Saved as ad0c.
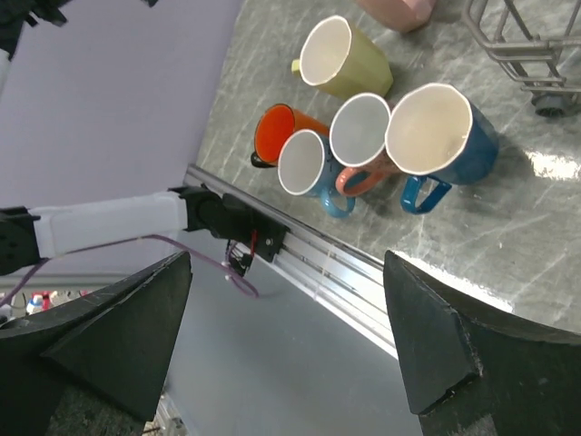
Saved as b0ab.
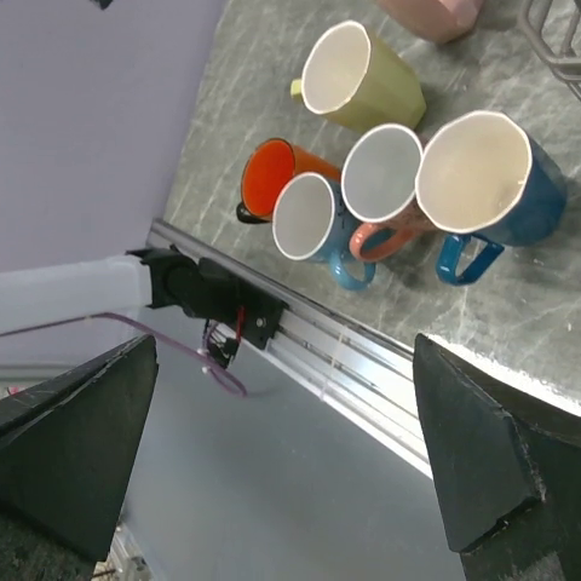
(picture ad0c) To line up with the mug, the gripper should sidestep right.
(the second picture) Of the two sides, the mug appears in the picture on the right.
